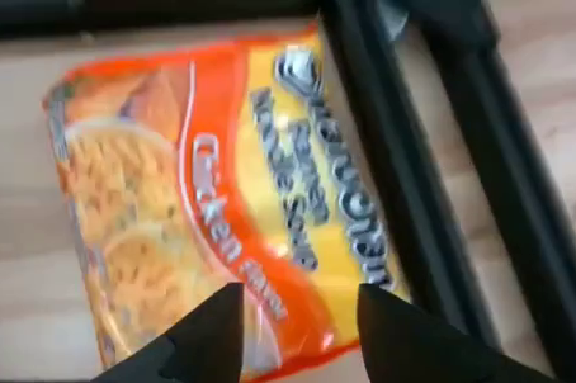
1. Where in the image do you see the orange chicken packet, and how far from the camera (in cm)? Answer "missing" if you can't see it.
(213,228), 12.9 centimeters
